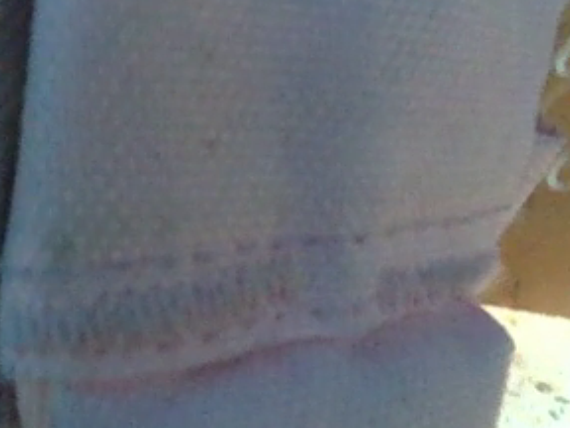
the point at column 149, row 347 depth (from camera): 2.1 in
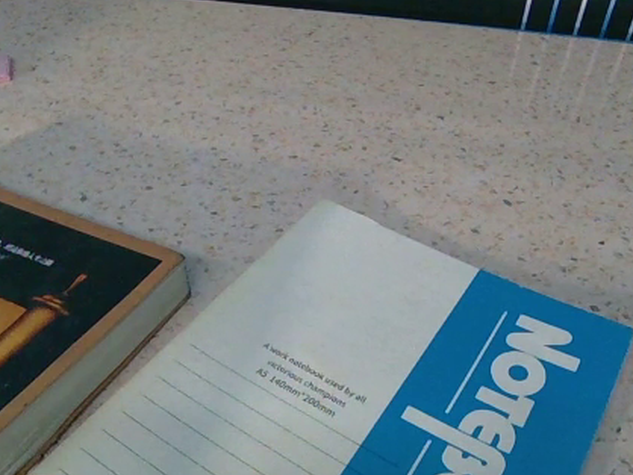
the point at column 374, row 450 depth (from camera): 7.0 in
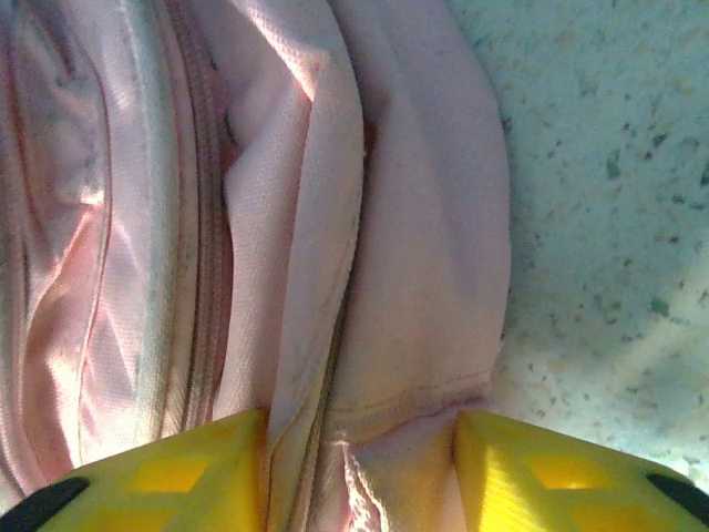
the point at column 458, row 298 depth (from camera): 3.9 in
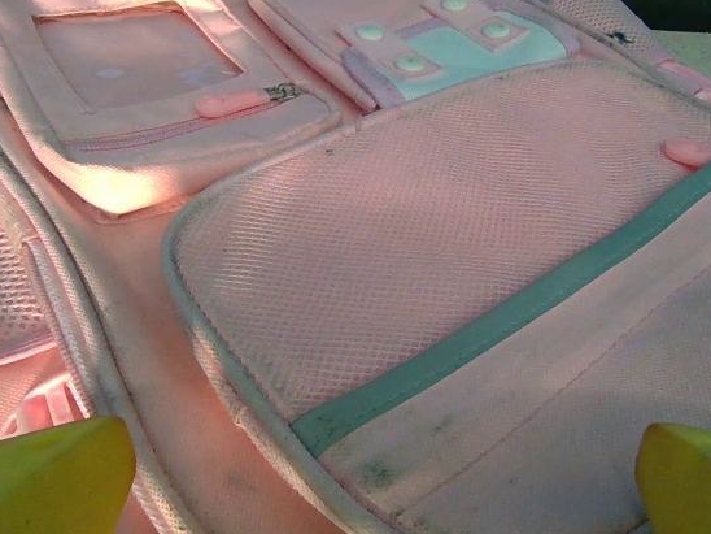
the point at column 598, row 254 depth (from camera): 5.8 in
